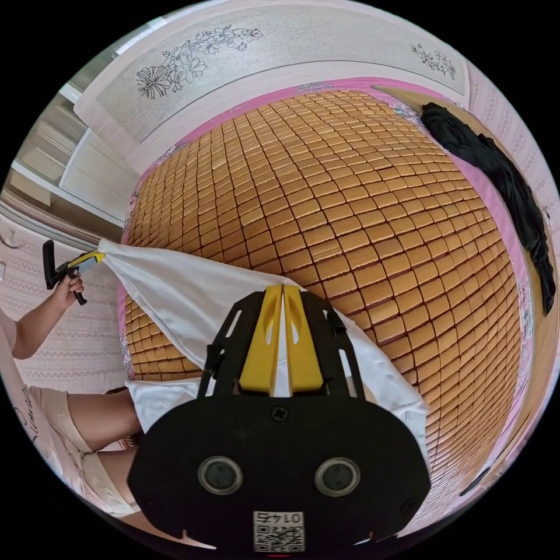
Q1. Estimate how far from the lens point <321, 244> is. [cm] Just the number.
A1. 22.3

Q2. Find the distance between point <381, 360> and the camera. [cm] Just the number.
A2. 16.6

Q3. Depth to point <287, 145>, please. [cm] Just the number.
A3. 28.1

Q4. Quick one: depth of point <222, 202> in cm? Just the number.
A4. 28.5

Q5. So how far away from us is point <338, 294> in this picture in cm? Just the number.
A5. 20.6

